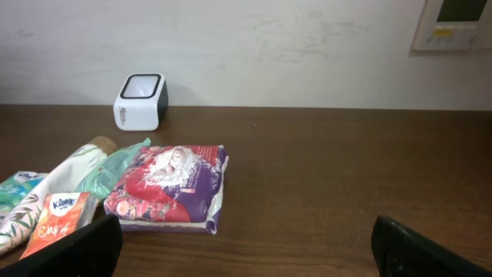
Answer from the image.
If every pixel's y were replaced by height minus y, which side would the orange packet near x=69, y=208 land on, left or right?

left

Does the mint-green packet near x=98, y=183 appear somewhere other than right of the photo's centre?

yes

